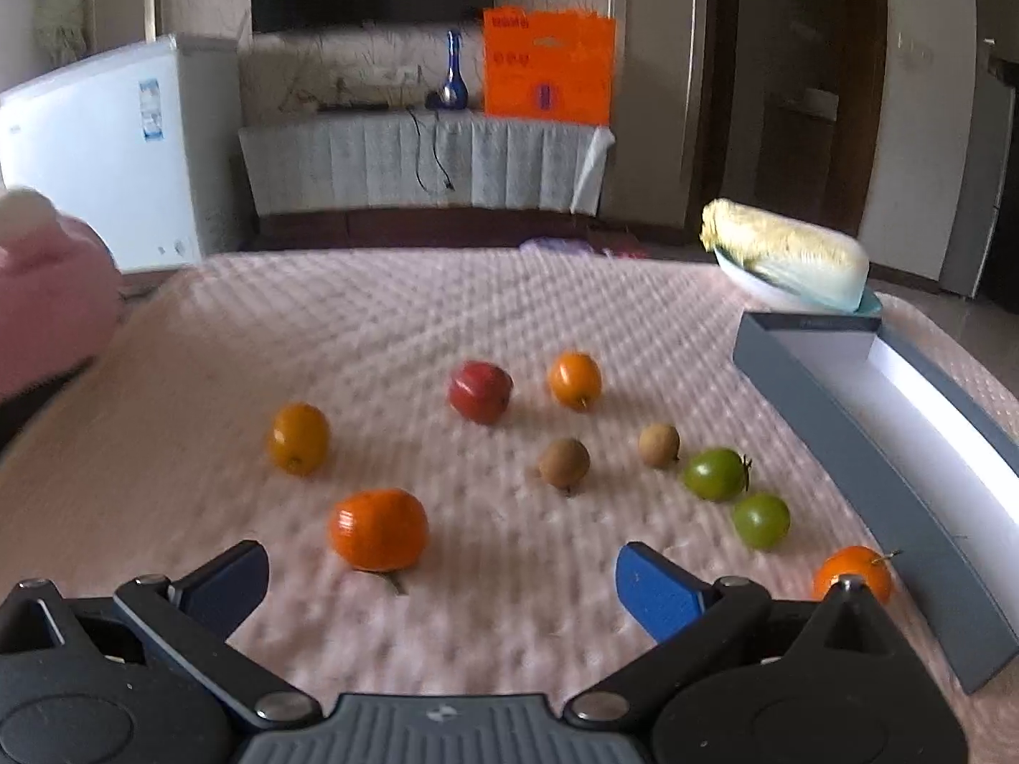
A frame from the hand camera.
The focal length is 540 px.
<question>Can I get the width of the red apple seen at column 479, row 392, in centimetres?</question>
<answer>3.4</answer>
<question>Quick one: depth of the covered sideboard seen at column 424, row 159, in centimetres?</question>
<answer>159.4</answer>
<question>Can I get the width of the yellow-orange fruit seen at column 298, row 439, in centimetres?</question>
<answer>3.1</answer>
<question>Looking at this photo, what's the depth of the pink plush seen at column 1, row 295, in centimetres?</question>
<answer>25.7</answer>
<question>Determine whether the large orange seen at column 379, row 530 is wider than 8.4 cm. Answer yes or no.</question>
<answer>No.</answer>
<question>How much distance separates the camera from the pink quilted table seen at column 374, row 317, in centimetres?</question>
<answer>41.3</answer>
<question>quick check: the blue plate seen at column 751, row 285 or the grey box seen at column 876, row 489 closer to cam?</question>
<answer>grey box</answer>
